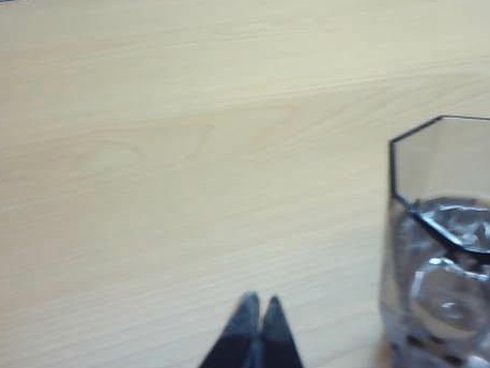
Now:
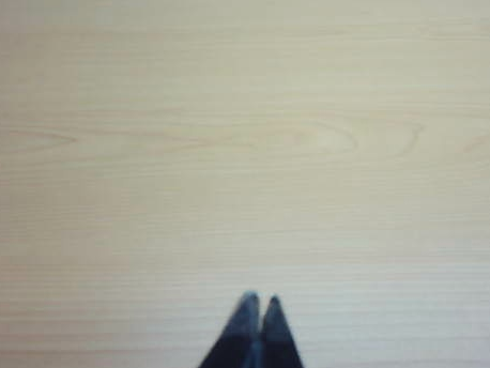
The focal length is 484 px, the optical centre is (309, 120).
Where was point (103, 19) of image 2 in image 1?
out of view
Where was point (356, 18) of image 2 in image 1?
[150, 27]
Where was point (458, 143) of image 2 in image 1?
[245, 137]
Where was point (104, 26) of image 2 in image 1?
out of view
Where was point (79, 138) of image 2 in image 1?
out of view
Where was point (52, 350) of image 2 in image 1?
out of view
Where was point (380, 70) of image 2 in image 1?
[172, 76]
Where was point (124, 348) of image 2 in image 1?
out of view
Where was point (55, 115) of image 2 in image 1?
out of view
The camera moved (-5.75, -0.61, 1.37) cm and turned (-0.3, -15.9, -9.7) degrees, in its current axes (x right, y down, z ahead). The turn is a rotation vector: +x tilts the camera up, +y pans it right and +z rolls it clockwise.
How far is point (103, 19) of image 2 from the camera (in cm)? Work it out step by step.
Same point in image 1: out of view, so can't triangulate
Depth ≈ 56.7 cm
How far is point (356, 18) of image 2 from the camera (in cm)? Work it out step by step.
Same point in image 1: (150, 27)
Lens distortion: small
Corrected for the turn = (150, 27) rotated by (0.3, 15.9, 9.7) degrees = (306, 15)
Shift in x = 306 − 356 = -50 px
Pixels from centre = 306 − 309 = -3 px
Depth = (focal length × move right − pixels from centre × move ahead) / shift = (484 × (-5.75) − (-3) × 1.37) / (-50) = (-2783 − (-4.11)) / (-50) = -2778.89 / (-50) = 55.6 cm
